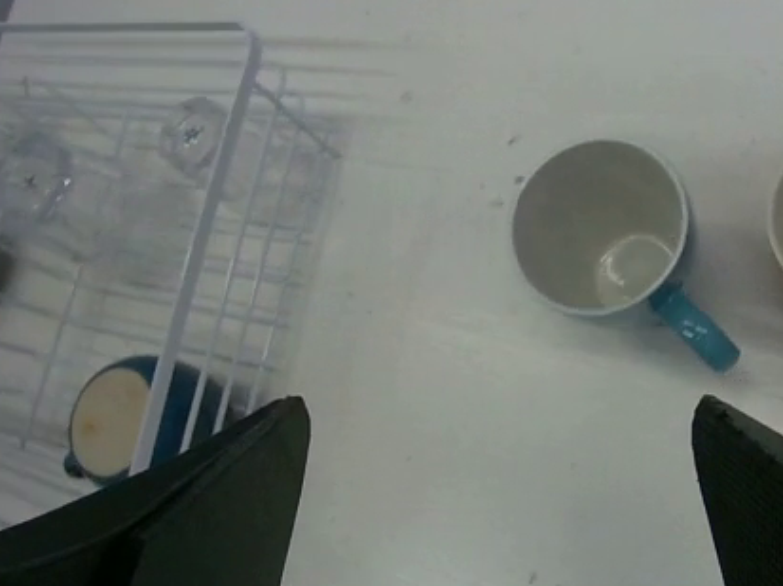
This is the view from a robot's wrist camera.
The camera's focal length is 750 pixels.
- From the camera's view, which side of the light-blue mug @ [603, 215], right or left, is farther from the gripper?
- right
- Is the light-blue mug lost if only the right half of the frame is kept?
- no
